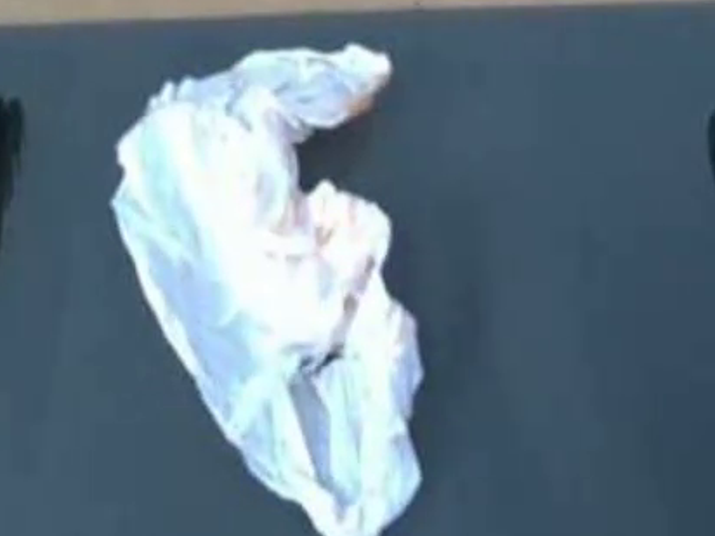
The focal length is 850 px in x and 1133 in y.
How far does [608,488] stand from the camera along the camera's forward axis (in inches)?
7.91

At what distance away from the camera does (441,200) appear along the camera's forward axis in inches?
8.87

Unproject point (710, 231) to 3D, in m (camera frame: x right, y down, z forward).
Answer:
(0.092, -0.008, 0.227)

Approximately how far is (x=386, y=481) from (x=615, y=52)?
0.396 feet

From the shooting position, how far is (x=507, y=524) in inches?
7.74

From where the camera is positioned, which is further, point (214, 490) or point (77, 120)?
point (77, 120)

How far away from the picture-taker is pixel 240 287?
0.199 metres

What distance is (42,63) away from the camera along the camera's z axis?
0.236 metres

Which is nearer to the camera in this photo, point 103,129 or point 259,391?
point 259,391

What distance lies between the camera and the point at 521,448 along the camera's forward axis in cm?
20.3

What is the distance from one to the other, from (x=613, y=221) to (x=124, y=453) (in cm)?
13.1

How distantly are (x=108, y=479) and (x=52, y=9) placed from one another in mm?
115

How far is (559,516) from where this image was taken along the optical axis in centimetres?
19.8

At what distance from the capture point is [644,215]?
0.746 feet

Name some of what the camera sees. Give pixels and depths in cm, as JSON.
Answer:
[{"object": "crumpled tissue", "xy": [275, 278], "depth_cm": 19.9}]

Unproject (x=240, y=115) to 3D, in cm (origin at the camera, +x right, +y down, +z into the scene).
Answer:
(-3.0, -2.9, 21.4)

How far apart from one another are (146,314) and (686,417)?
130 millimetres
